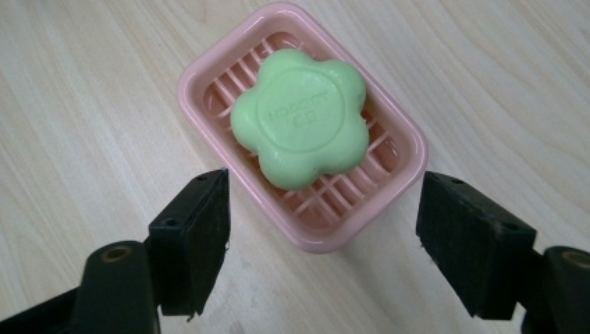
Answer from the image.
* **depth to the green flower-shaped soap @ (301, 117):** 13.2 cm
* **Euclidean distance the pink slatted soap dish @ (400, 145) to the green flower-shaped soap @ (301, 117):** 5.8 cm
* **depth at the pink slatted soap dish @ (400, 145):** 15.7 cm
